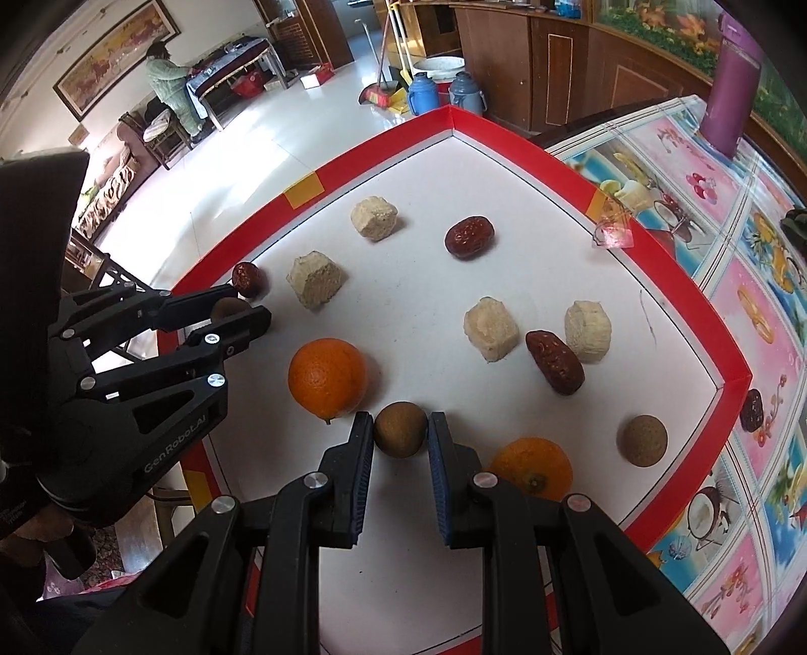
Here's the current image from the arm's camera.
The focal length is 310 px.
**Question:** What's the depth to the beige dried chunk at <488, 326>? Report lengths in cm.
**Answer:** 12.5

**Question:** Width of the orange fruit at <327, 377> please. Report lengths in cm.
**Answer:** 3.2

